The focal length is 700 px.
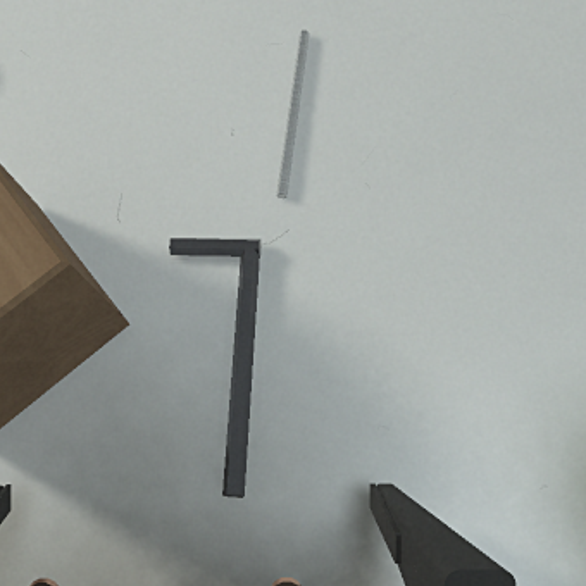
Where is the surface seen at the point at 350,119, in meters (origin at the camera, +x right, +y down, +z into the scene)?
(0.017, -0.051, 0.204)

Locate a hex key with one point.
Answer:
(240,350)

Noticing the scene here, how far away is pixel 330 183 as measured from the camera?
0.198 metres

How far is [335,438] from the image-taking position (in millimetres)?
176

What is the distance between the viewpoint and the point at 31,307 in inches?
5.74

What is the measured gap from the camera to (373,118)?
0.670 ft

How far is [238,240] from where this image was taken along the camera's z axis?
189mm

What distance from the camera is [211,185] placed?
0.657ft

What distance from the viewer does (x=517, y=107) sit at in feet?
0.663

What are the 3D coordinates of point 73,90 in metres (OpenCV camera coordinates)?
(-0.070, -0.065, 0.214)

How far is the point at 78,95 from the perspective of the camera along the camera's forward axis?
213 millimetres

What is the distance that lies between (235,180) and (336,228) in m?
0.033
